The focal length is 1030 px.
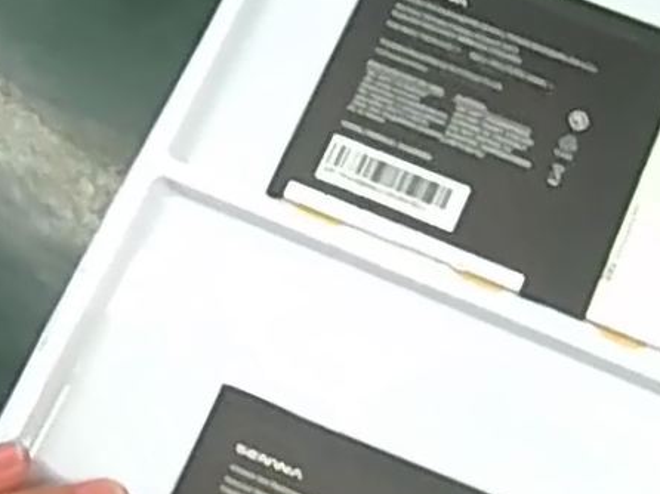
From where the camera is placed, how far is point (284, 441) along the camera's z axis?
11.06 inches

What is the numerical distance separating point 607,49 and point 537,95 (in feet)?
0.084

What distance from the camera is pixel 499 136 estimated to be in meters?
0.297

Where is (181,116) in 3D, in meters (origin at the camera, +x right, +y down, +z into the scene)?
(-0.042, -0.037, 0.302)

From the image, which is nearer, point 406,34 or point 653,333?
point 653,333

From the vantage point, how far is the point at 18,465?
0.269 meters

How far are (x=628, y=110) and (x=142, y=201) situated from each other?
14.1 centimetres

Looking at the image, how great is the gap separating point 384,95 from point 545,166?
51 millimetres

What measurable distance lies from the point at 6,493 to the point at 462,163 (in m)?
0.152

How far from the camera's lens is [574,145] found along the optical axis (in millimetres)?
294

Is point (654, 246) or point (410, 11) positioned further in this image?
point (410, 11)

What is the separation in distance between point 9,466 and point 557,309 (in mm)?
151

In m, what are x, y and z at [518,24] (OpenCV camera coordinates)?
(0.056, -0.066, 0.305)

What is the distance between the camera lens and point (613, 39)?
0.989 ft

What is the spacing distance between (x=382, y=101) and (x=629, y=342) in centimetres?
9.9

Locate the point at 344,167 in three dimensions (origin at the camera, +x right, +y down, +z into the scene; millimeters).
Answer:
(4, -23, 298)

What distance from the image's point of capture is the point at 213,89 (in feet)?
0.999

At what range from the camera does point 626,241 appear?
283 millimetres

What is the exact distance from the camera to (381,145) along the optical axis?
300mm

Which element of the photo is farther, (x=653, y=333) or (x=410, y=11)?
(x=410, y=11)

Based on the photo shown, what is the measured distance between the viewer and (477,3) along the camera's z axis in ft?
1.013
